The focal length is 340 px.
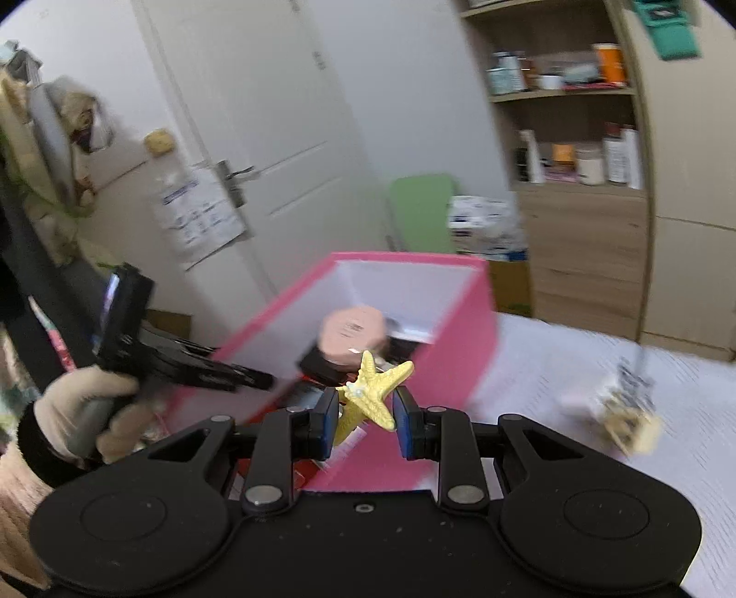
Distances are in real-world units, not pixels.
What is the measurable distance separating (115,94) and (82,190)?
0.569 meters

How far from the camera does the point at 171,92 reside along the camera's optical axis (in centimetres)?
96.1

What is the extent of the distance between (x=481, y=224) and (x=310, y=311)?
3.592 feet

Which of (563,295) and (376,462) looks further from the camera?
(563,295)

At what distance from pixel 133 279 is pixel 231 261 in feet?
3.797

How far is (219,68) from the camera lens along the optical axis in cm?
106.3

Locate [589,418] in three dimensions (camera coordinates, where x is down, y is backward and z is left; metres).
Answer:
(0.082, -0.230, -0.189)

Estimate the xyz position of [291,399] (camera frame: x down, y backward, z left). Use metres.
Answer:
(0.089, -0.368, 0.077)

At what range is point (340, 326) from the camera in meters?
0.384

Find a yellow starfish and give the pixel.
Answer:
[375,391]

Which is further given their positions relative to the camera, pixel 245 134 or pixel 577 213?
pixel 245 134

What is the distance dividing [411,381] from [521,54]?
1.243 metres

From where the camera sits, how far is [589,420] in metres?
0.234

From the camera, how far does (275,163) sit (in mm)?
1361

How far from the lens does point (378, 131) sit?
1.588 meters

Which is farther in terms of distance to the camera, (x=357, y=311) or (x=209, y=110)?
(x=209, y=110)

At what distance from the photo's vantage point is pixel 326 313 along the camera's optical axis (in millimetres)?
433

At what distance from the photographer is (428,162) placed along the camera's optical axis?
5.065ft
